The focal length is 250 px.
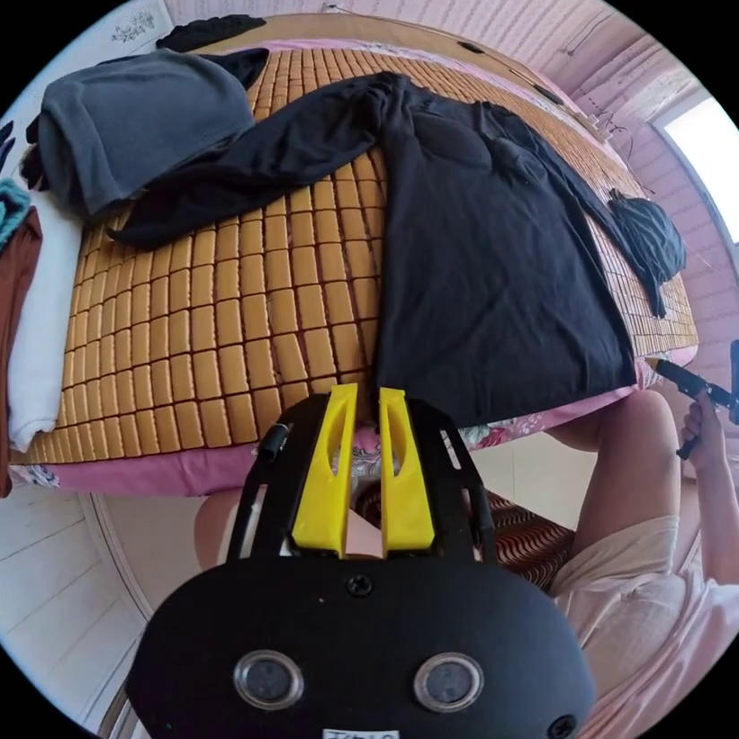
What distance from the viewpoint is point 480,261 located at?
0.236 metres

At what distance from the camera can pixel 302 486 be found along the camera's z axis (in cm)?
7.1

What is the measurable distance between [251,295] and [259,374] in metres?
0.068

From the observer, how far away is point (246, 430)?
0.184 m

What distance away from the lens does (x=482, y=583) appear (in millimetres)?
41

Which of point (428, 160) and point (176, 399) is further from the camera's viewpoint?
point (428, 160)

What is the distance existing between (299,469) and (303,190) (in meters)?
0.255

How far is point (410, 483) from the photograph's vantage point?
0.241ft

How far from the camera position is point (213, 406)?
18.1 cm

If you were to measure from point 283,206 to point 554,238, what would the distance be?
1.141ft

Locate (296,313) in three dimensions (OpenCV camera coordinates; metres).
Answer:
(-0.060, -0.046, 0.201)

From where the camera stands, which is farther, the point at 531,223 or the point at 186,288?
the point at 531,223

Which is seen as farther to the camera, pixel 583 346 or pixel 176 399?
pixel 583 346

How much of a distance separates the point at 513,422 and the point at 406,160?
315 millimetres

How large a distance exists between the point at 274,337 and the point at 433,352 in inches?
5.23

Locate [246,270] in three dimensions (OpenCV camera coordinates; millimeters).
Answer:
(-107, -87, 198)

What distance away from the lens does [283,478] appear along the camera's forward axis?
0.073 meters

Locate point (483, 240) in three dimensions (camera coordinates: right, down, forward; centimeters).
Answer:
(12.3, -14.1, 24.1)

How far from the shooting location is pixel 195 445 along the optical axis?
0.575 feet

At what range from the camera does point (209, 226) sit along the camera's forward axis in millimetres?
194

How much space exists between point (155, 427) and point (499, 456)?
3.036 ft
